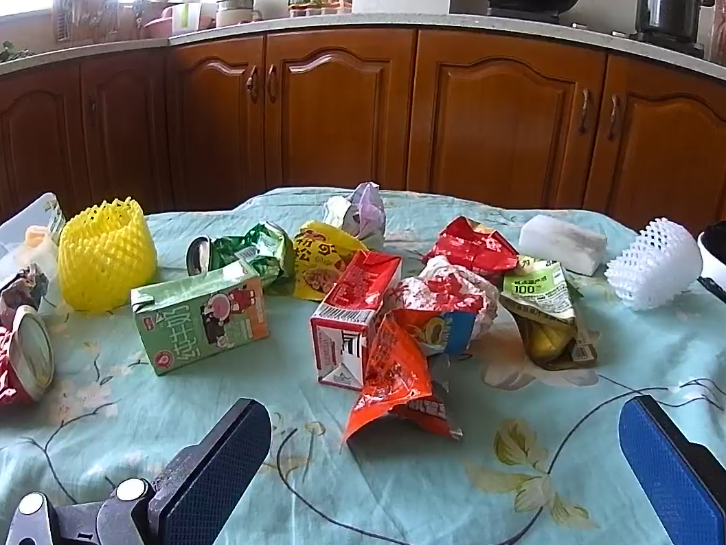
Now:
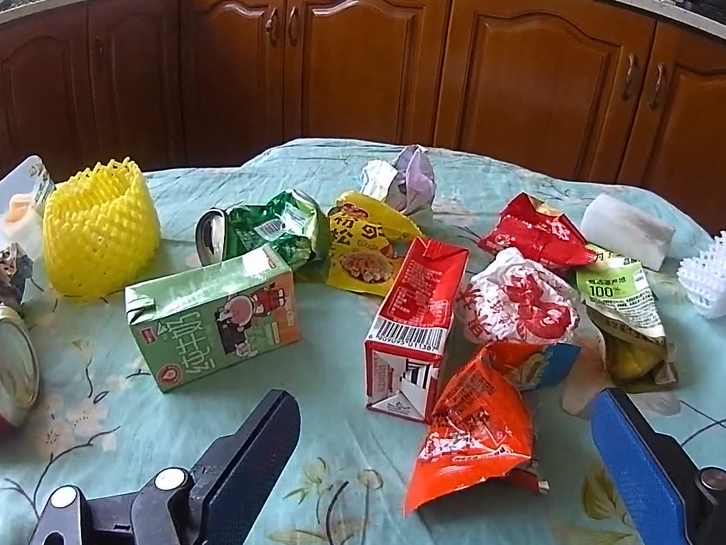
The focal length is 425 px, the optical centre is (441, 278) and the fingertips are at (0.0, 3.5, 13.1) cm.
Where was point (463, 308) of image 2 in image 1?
[395, 300]
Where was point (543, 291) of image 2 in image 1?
[462, 285]
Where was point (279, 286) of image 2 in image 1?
[251, 288]
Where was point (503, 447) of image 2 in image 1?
[413, 391]
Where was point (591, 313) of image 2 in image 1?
[505, 301]
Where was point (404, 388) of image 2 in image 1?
[345, 360]
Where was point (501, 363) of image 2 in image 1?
[405, 321]
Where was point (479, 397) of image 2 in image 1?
[392, 351]
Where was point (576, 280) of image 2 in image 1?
[503, 282]
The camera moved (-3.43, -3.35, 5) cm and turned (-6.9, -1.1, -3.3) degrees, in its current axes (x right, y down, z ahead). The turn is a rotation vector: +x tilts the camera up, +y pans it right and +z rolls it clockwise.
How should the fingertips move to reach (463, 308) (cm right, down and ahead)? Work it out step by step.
Match in image 1: (395, 300)
Lens distortion: small
Without the rotation = (395, 300) rotated by (6.9, 1.1, 3.3) degrees = (403, 246)
Shift in y = 246 - 308 = -62 px
Pixels from centre = 246 - 278 = -32 px
Depth = (focal length * move down - pixels from centre * move ahead) / shift = (425 * (-3.35) - (-32) * 5) / (-62) = (-1423.75 - (-160)) / (-62) = -1263.75 / (-62) = 20.4 cm
Right of the camera = (x - centre x) * depth / focal length = (463 - 441) * 20.4 / 425 = 1.1 cm
Down from the camera = (y - centre y) * depth / focal length = (308 - 278) * 20.4 / 425 = 1.4 cm
From the fingertips = (right, down, depth) - fingertips = (1.1, 1.4, 20.4) - (0.0, 3.5, 13.1) = (1.1, -2.1, 7.3) cm
Between the fingers? no
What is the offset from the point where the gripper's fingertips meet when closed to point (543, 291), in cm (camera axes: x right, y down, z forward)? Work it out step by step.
Match in image 1: (462, 285)
Lens distortion: small
Without the rotation = (462, 285) rotated by (6.9, 1.1, 3.3) degrees = (471, 235)
Shift in x = 471 - 543 = -72 px
Pixels from centre = 471 - 441 = 30 px
Depth = (focal length * move right - pixels from centre * move ahead) / shift = (425 * (-3.43) - 30 * 5) / (-72) = (-1457.75 - 150) / (-72) = -1607.75 / (-72) = 22.3 cm
Right of the camera = (x - centre x) * depth / focal length = (543 - 441) * 22.3 / 425 = 5.4 cm
Down from the camera = (y - centre y) * depth / focal length = (291 - 278) * 22.3 / 425 = 0.7 cm
From the fingertips = (right, down, depth) - fingertips = (5.4, 0.7, 22.3) - (0.0, 3.5, 13.1) = (5.4, -2.8, 9.2) cm
Between the fingers? no
